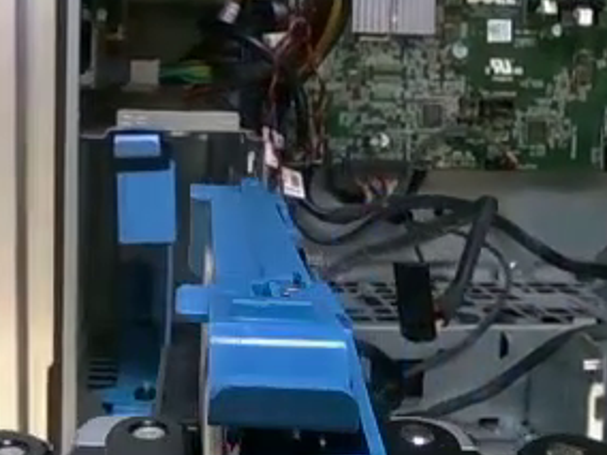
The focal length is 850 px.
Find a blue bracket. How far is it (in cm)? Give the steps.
Pixel: (283, 364)
Endpoints: (207, 404), (363, 378)
Size in the image = √((363 - 207)² + (404 - 378)²) = 158 px
Real size ≈ 2.1 cm
Distance = focal length × real size / size in the image = 850 × 2.1 / 158 = 11.3 cm
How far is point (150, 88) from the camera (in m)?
0.370
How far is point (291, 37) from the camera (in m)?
0.397
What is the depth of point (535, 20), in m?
0.456
